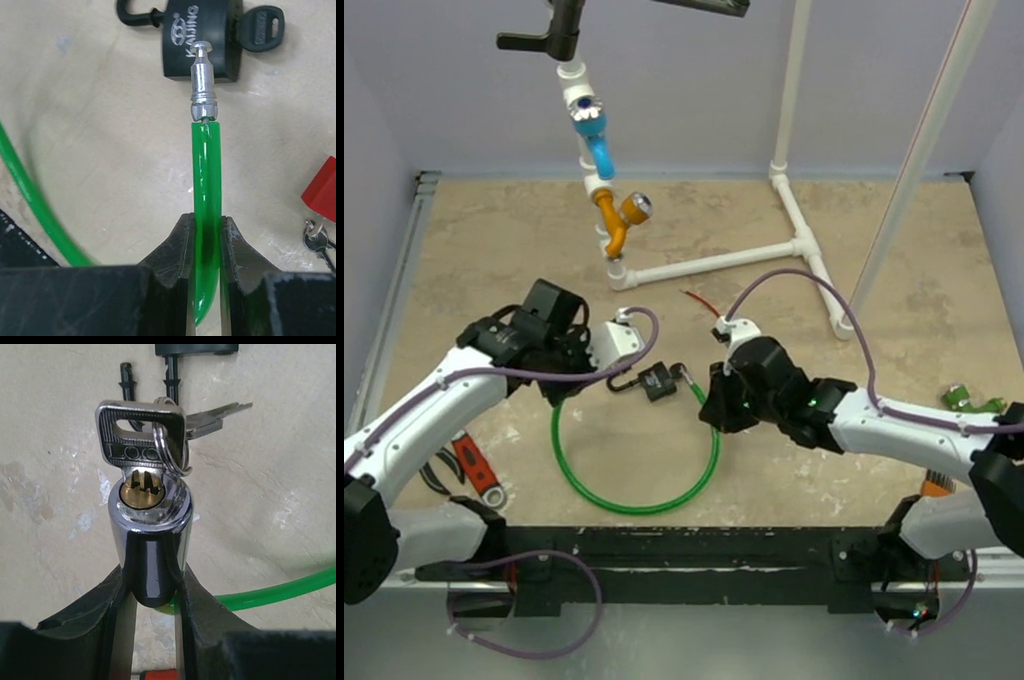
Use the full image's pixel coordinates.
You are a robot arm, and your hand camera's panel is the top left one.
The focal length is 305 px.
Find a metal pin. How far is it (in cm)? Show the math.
Pixel: (204, 80)
Edge pixels: (204, 40), (204, 120)
Size in the image = 120 - 40 = 80 px
Actual size: about 3.4 cm
Depth = focal length * actual size / size in the image = 305 * 3.4 / 80 = 13.0 cm
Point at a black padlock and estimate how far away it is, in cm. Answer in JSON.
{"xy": [181, 42], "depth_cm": 19.2}
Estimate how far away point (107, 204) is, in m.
0.257
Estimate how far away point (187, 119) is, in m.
0.223
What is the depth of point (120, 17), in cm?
22.6
